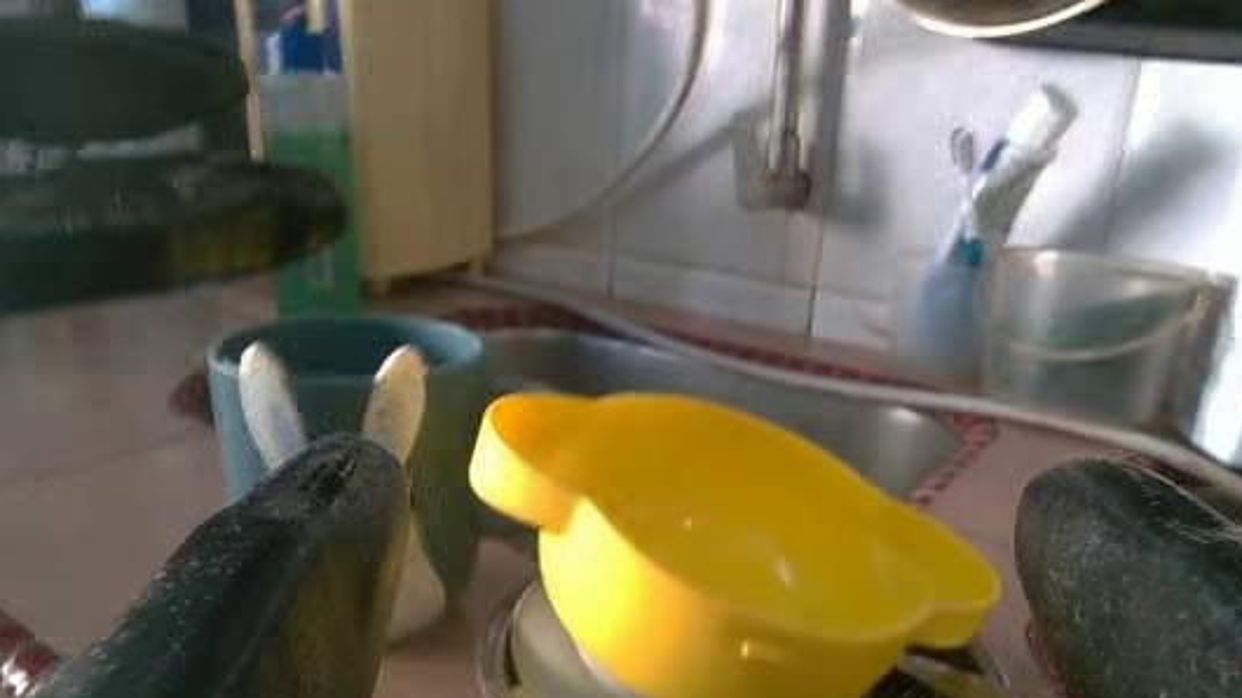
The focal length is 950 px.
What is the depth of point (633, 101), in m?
0.750
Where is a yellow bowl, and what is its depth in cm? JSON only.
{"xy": [725, 568], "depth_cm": 27.7}
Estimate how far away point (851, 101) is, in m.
0.653
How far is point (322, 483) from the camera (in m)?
0.083
